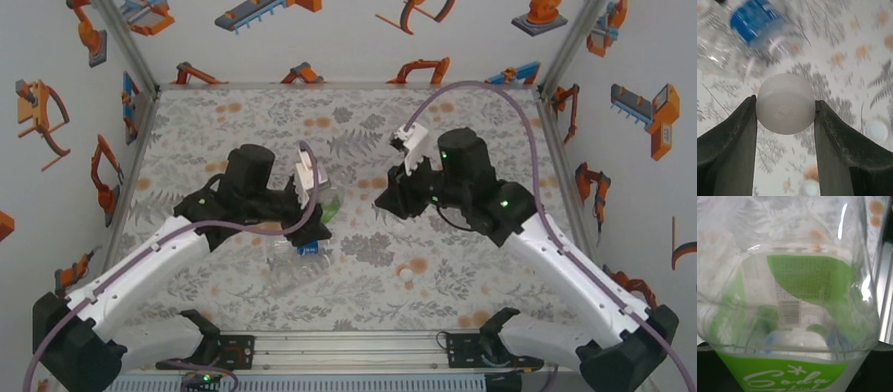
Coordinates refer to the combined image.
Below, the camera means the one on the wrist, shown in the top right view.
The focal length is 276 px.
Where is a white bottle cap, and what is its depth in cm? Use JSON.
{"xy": [786, 103], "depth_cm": 14.0}
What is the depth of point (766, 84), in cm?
14.6
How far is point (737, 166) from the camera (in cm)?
8.8
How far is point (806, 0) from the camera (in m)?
0.42
